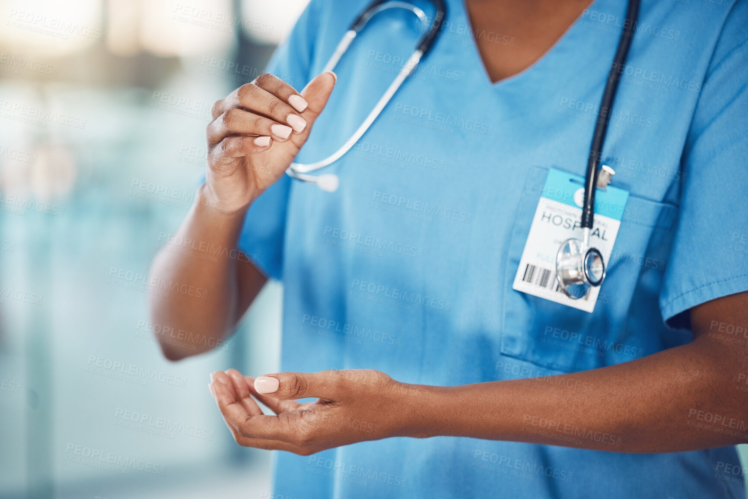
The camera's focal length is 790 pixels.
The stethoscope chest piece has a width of 4 cm.
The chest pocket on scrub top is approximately 14 cm in width.
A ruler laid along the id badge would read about 9 cm.
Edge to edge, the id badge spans 6 cm.
